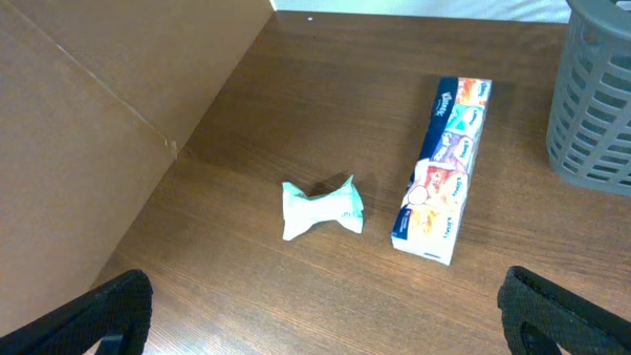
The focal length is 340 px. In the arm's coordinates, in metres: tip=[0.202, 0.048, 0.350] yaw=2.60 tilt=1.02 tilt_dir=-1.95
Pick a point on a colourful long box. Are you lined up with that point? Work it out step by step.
Colourful long box: at (425, 232)
Going straight down, the gripper lands at: (412, 351)
Error right in the image ~ 0.031 m
Error up in the image ~ 0.124 m
Image right, in the arm's axes = (cos(yaw), sin(yaw)) = (cos(2.60), sin(2.60)) = (-0.857, 0.516)
Image up, in the arm's axes = (-sin(yaw), cos(yaw)) = (-0.516, -0.857)
Move = error right * image right + error up * image up = 0.031 * (-0.857, 0.516) + 0.124 * (-0.516, -0.857) = (-0.091, -0.090) m
New position = tip + move = (0.202, 0.048) + (-0.091, -0.090) = (0.111, -0.042) m
Distance to move = sqrt((-0.091)**2 + (-0.090)**2) = 0.128 m
Lined up (within 0.02 m)? 0.128 >= 0.02, so no
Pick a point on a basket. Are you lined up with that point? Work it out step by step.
Basket: at (609, 129)
Going straight down, the gripper lands at: (412, 351)
Error right in the image ~ 0.204 m
Error up in the image ~ 0.171 m
Image right, in the arm's axes = (cos(yaw), sin(yaw)) = (cos(2.60), sin(2.60)) = (-0.857, 0.516)
Image up, in the arm's axes = (-sin(yaw), cos(yaw)) = (-0.516, -0.857)
Move = error right * image right + error up * image up = 0.204 * (-0.857, 0.516) + 0.171 * (-0.516, -0.857) = (-0.263, -0.041) m
New position = tip + move = (0.202, 0.048) + (-0.263, -0.041) = (-0.061, 0.007) m
Distance to move = sqrt((-0.263)**2 + (-0.041)**2) = 0.266 m
Lined up (within 0.02 m)? 0.266 >= 0.02, so no
